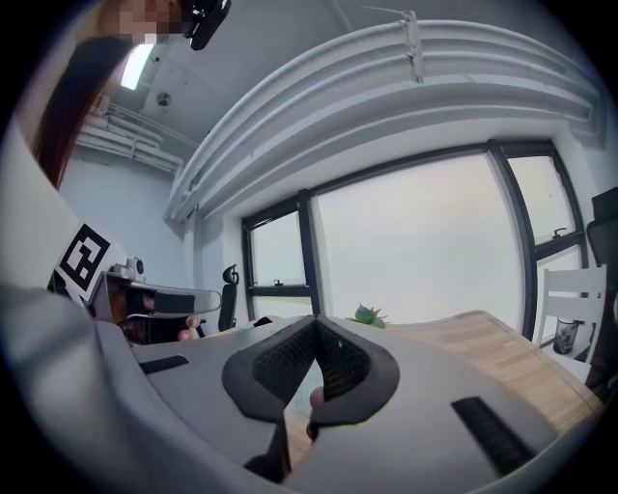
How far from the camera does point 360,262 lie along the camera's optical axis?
3.562 feet

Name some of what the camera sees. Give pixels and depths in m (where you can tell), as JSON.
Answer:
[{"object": "white chair", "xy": [571, 314]}, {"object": "green plant", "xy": [368, 315], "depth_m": 0.485}]

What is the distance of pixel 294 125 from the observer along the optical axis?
78.3 cm

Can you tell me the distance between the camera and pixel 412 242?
920 millimetres

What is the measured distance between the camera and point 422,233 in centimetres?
89.3

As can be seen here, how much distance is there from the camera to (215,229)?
1.542 meters

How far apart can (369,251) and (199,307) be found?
1.071 meters

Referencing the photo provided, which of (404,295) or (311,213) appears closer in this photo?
(404,295)

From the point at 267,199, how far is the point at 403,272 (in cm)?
132.3

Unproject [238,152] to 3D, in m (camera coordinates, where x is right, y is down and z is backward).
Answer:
(-0.587, -0.705, -0.923)

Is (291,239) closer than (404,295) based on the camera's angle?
No

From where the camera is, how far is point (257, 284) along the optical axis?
156.7 cm

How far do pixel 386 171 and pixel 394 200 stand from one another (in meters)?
0.240

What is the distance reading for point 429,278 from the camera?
2.778 feet

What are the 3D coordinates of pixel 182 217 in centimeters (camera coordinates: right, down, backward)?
(-191.3, -40.0, -162.8)

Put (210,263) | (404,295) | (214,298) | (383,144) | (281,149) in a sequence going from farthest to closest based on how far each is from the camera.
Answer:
(210,263), (281,149), (404,295), (383,144), (214,298)

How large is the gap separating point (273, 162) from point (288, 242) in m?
0.740

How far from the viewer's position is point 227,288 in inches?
47.06
